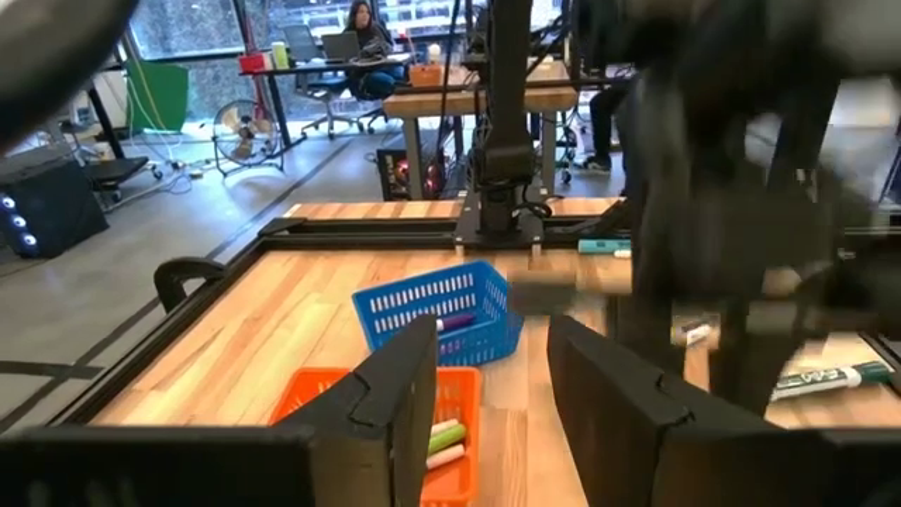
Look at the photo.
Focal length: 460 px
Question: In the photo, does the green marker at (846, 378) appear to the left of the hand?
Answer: No.

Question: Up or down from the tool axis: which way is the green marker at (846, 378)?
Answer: down

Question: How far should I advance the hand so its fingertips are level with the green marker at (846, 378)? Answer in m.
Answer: 0.220

